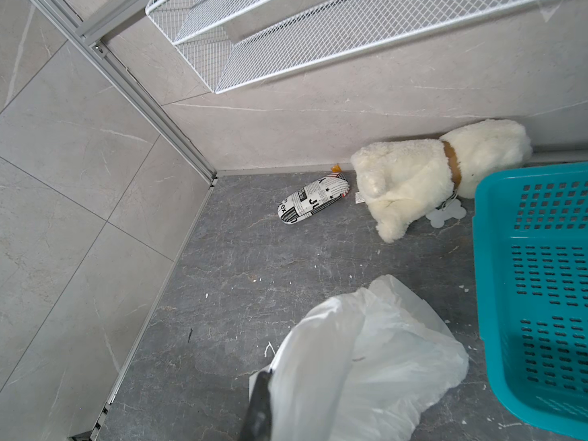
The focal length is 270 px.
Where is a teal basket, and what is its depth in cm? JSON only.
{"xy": [577, 226], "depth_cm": 35.1}
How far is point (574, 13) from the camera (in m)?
0.29
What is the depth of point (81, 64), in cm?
57.4
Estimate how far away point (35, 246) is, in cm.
53.5
